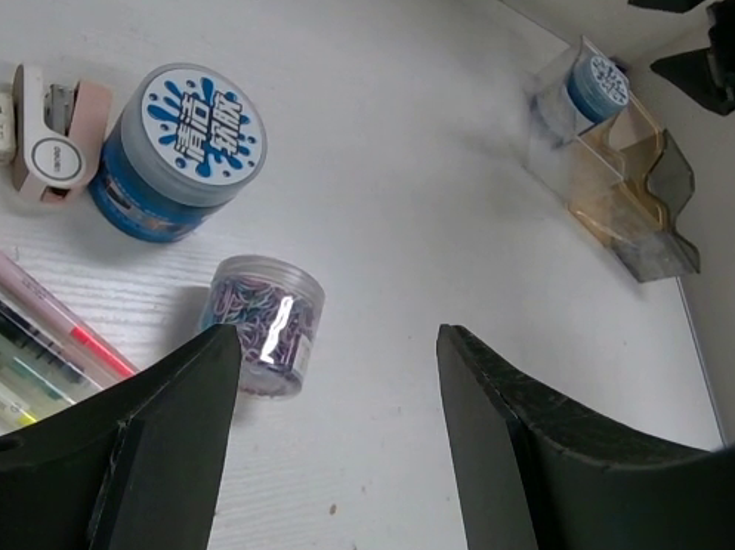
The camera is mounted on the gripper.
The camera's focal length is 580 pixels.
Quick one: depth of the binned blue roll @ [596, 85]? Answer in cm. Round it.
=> around 56 centimetres
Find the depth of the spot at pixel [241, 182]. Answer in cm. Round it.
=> around 26 centimetres
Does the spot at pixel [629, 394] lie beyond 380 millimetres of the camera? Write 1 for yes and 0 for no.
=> 1
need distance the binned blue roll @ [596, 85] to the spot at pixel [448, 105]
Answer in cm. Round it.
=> around 16 centimetres
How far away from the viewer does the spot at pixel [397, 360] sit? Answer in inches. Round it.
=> around 15 inches
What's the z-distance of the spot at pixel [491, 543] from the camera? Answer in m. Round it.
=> around 0.09 metres
